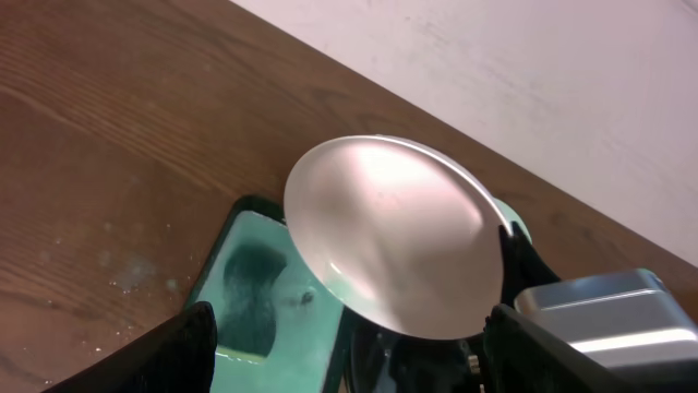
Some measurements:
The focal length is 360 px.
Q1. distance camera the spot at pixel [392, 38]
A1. Approx. 60.0 cm.

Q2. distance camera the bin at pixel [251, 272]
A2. Approx. 43.5 cm.

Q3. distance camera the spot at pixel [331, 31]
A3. Approx. 62.0 cm.

